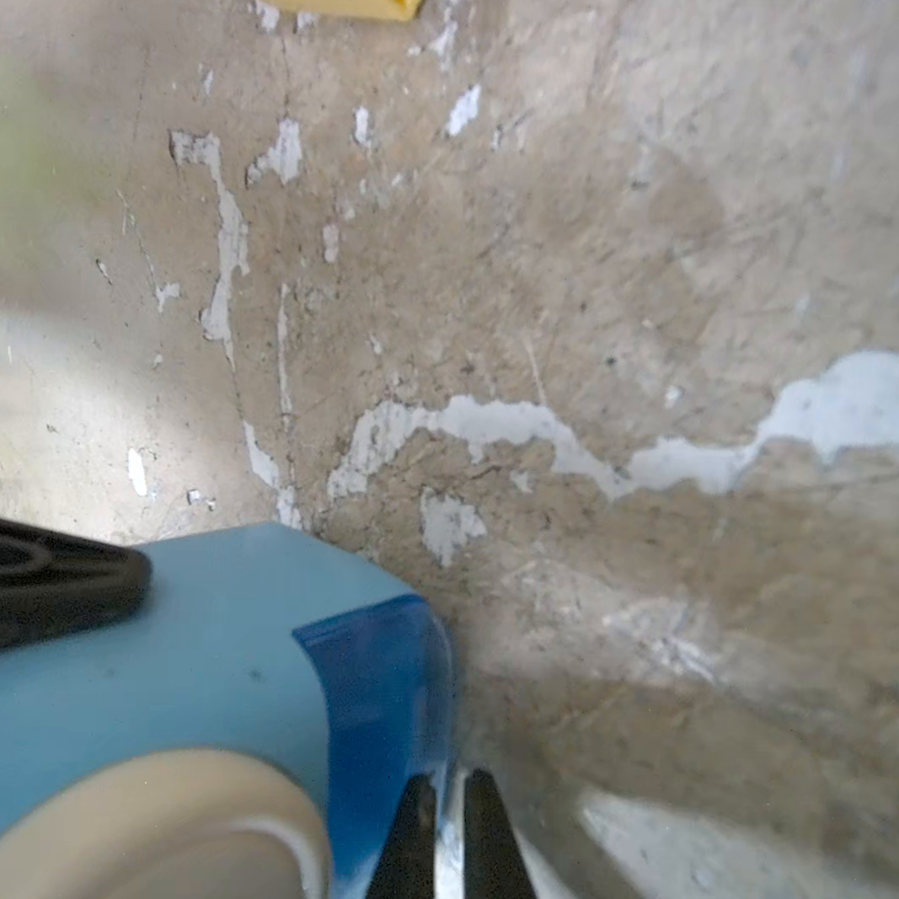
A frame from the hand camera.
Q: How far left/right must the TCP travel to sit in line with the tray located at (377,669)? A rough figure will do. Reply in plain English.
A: Maybe 0.01 m left.
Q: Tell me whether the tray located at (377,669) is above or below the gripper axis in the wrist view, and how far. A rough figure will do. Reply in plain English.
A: Around 0.02 m up, I think.
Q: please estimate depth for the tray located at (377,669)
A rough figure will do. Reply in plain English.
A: It's about 0.09 m away.
